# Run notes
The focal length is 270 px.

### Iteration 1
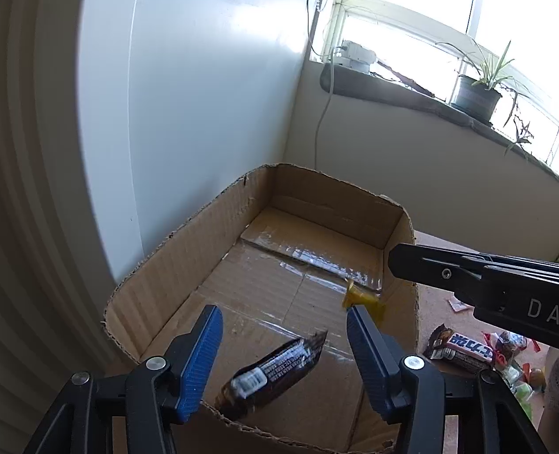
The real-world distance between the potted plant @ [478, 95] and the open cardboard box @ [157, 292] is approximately 84.9 cm.
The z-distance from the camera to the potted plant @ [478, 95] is 54.3 cm.
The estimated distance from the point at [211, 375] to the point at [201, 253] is 9.7 cm.
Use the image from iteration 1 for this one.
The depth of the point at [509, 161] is 57.5 cm.

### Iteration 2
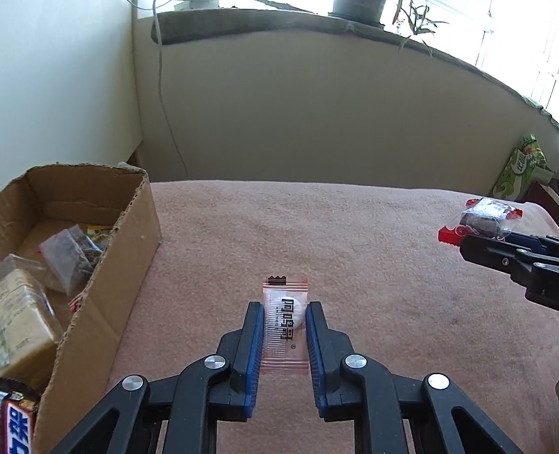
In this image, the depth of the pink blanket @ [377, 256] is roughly 22.0 cm.
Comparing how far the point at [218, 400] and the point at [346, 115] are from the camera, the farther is the point at [346, 115].
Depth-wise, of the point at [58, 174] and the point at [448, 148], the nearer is the point at [58, 174].
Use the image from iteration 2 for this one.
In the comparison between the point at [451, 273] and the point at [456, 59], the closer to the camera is the point at [451, 273].
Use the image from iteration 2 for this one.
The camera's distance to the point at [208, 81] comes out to 52.0 cm.
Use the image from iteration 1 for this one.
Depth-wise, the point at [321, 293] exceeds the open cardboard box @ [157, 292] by 7.0 cm.
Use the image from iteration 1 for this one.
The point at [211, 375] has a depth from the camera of 15.8 cm.
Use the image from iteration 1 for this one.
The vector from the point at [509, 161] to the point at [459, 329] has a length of 67.5 cm.
